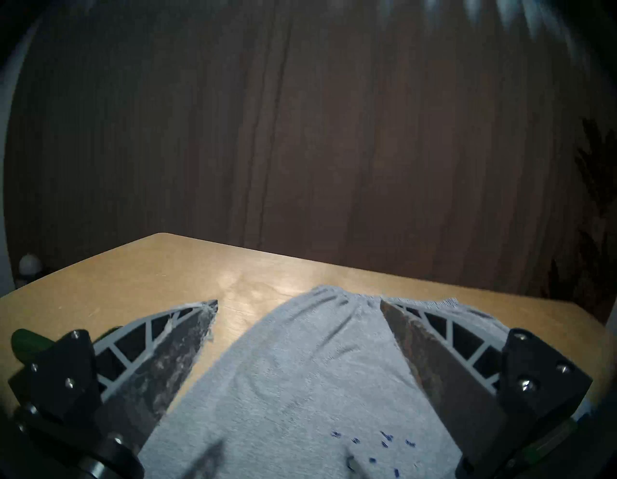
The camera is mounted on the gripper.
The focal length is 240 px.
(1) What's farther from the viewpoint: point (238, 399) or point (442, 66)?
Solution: Point (442, 66)
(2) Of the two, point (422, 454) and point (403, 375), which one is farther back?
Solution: Point (403, 375)
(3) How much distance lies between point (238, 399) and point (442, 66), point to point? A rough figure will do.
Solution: 55 inches
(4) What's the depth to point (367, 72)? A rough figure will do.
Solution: 39 inches
